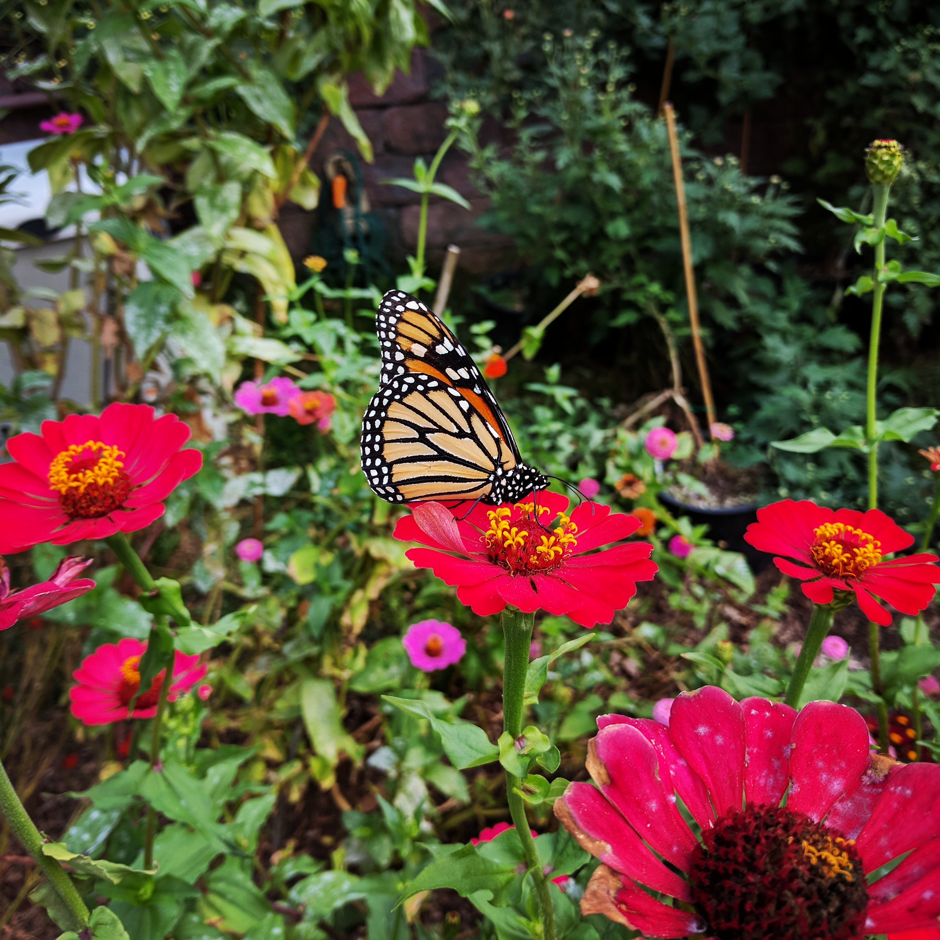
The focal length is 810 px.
How distant is the black plant pot at column 724, row 527 from the bamboo stake at column 688, row 268 in mm? -> approx. 320 mm
What's the z-distance of the black plant pot at column 724, row 527 from the camera in mm? -> approx. 997 mm
The bamboo stake at column 688, row 268 or the thick green stem at column 873, row 344, which one's closer? -> the thick green stem
